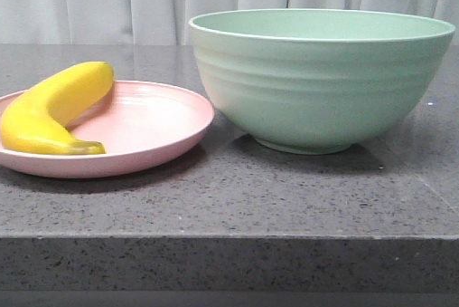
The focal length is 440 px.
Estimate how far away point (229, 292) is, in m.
0.290
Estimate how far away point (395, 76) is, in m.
0.280
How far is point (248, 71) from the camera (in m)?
0.295
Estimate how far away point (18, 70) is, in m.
0.865
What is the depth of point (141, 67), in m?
0.850
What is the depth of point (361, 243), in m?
0.252
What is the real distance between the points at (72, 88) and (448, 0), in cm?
74.1
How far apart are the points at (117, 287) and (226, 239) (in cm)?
7.1
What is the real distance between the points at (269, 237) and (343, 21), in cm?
27.8
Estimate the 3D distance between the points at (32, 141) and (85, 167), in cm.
4.0
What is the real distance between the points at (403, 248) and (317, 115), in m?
0.097
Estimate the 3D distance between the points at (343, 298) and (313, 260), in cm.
5.7
